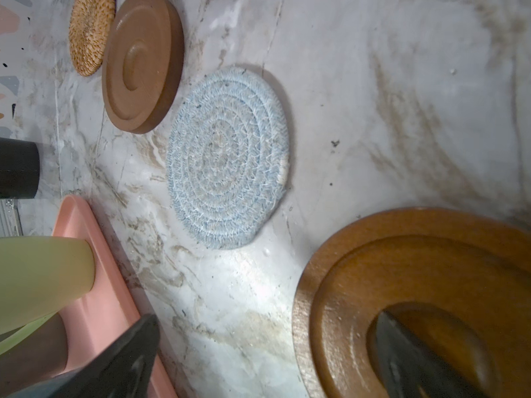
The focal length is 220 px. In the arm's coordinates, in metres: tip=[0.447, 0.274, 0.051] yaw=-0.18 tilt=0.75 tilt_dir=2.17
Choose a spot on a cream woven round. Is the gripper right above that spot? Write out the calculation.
Cream woven round: at (84, 18)
Spot straight below the gripper: (287, 306)
Offset right in the picture ≈ -0.253 m
Offset up in the picture ≈ 0.245 m
Picture right, in the arm's axes = (cos(yaw), sin(yaw)) = (cos(-0.18), sin(-0.18)) = (0.984, -0.179)
Picture up, in the arm's axes = (-sin(yaw), cos(yaw)) = (0.179, 0.984)
Move = offset right * picture right + offset up * picture up = -0.253 * (0.984, -0.179) + 0.245 * (0.179, 0.984) = (-0.205, 0.286) m
New position = tip + move = (0.447, 0.274) + (-0.205, 0.286) = (0.242, 0.560) m
Length of the move = sqrt((-0.205)^2 + 0.286^2) = 0.352 m
Lined up (within 0.02 m)? 0.352 >= 0.02, so no
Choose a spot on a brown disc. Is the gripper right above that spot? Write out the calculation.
Brown disc: at (144, 48)
Spot straight below the gripper: (287, 306)
Offset right in the picture ≈ -0.130 m
Offset up in the picture ≈ 0.168 m
Picture right, in the arm's axes = (cos(yaw), sin(yaw)) = (cos(-0.18), sin(-0.18)) = (0.984, -0.179)
Picture up, in the arm's axes = (-sin(yaw), cos(yaw)) = (0.179, 0.984)
Move = offset right * picture right + offset up * picture up = -0.130 * (0.984, -0.179) + 0.168 * (0.179, 0.984) = (-0.098, 0.189) m
New position = tip + move = (0.447, 0.274) + (-0.098, 0.189) = (0.349, 0.463) m
Length of the move = sqrt((-0.098)^2 + 0.189^2) = 0.213 m
Lined up (within 0.02 m)? 0.213 >= 0.02, so no
